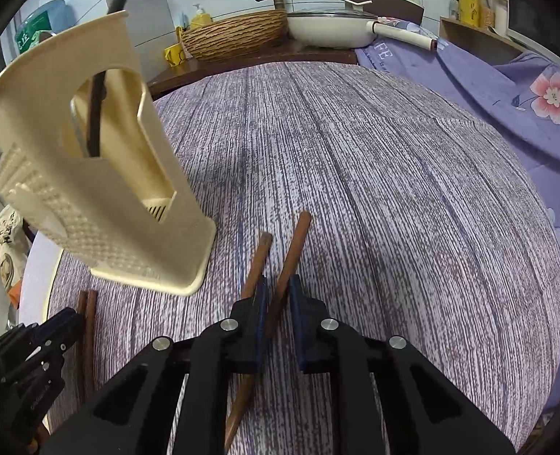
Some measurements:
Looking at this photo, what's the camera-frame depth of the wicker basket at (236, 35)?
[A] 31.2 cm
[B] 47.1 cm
[B] 47.1 cm
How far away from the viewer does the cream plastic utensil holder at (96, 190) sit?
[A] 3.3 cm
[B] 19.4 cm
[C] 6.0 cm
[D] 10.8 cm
[C] 6.0 cm
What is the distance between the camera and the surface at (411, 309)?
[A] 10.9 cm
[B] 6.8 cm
[A] 10.9 cm
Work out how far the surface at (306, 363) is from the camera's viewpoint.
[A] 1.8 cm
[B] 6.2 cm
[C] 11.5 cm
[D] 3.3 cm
[B] 6.2 cm
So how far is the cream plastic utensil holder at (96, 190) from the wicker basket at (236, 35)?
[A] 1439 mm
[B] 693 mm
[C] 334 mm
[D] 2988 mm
[B] 693 mm
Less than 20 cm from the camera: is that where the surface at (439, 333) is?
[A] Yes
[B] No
[A] Yes
